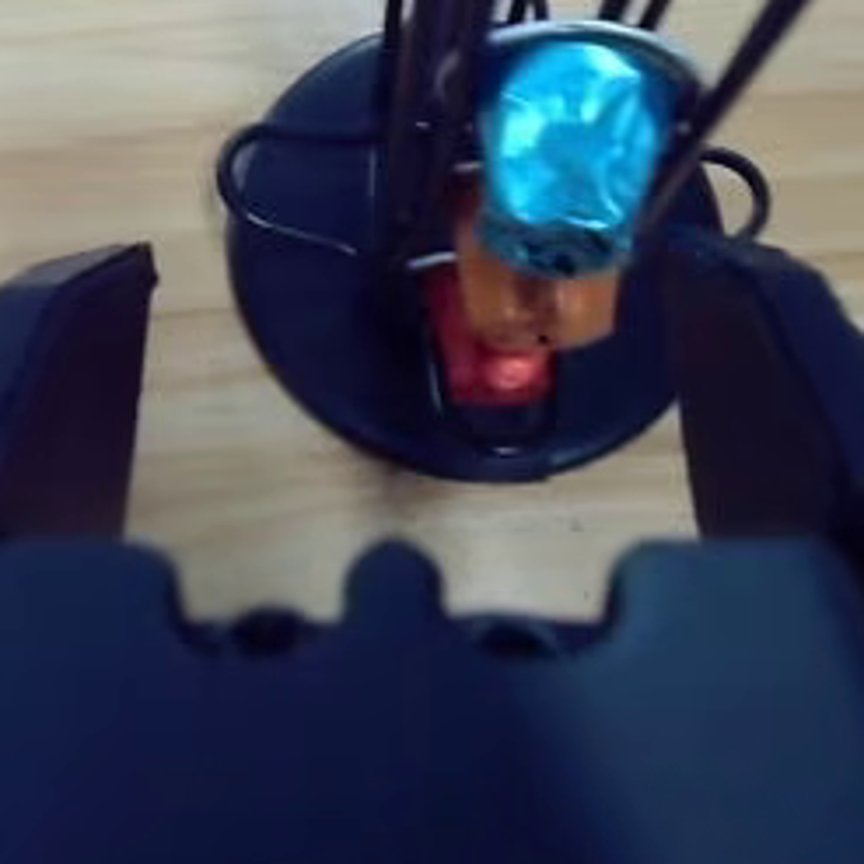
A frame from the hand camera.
Quick one: is the blue foil-topped capsule near (582,96) under 0.012 m wide?
Answer: no
Compute the depth of the blue foil-topped capsule near (582,96) in camera coordinates. Answer in a sentence.
Answer: It's about 0.128 m away.
